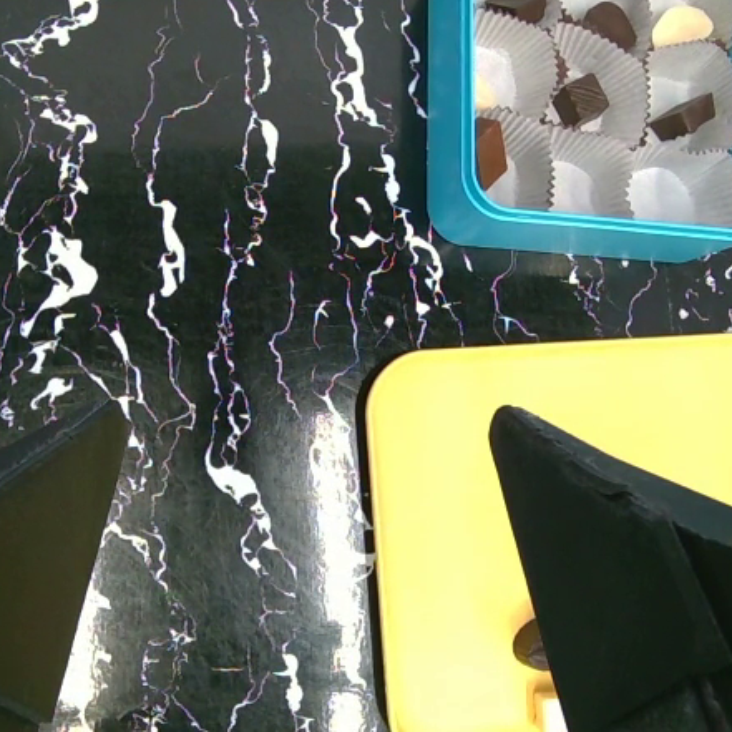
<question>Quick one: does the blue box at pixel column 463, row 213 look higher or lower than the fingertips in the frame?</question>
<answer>higher</answer>
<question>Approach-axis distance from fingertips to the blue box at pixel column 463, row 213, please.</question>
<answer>~7.4 inches</answer>
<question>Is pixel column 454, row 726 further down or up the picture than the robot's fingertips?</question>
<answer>down</answer>
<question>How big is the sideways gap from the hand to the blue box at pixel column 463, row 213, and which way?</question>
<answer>3.1 inches right</answer>
